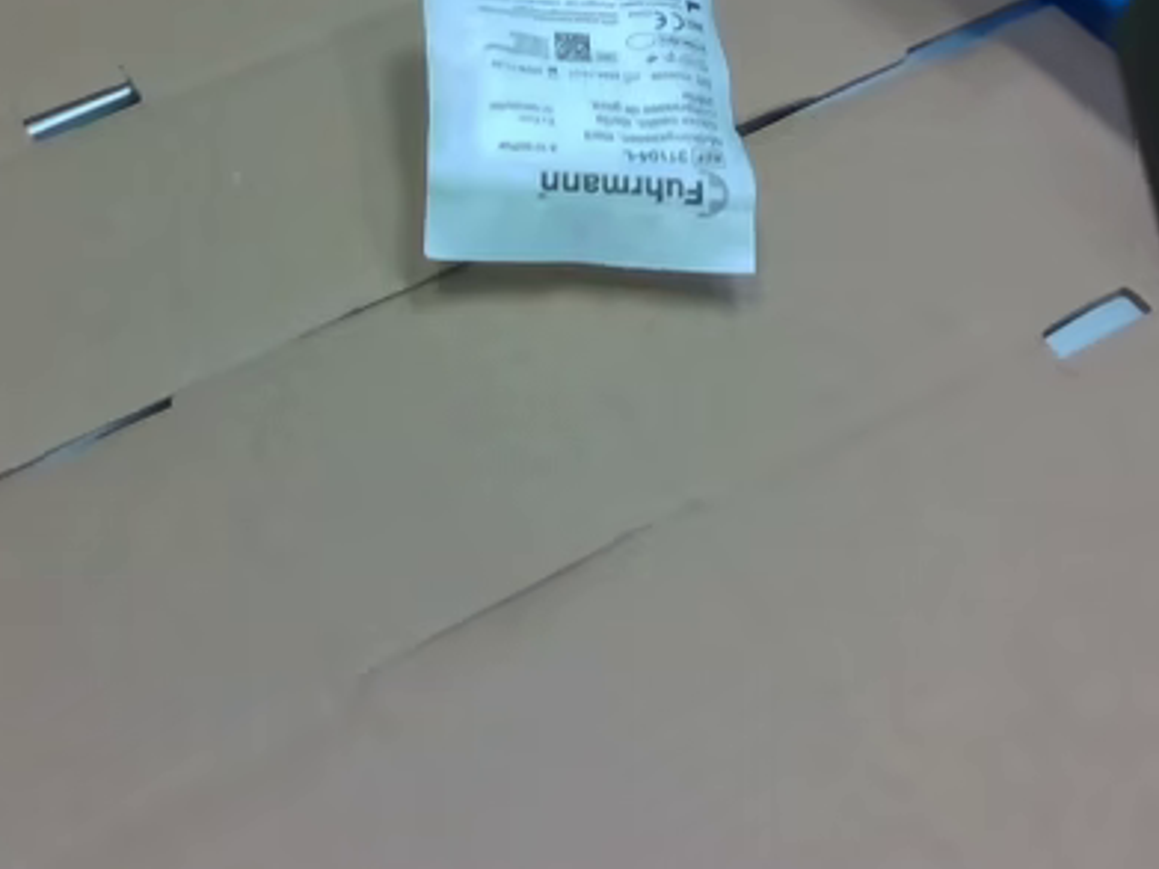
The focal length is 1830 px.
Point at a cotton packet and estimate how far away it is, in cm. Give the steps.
Location: (582, 111)
Edges: (428, 112), (733, 112)
Size in pixels = 733 − 428 = 305 px
Actual size ≈ 6.9 cm
Distance from the camera = focal length × actual size ÷ size in pixels = 1830 × 6.9 ÷ 305 = 41.4 cm
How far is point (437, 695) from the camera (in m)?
0.339
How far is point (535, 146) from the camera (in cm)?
39.2
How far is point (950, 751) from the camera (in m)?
0.341
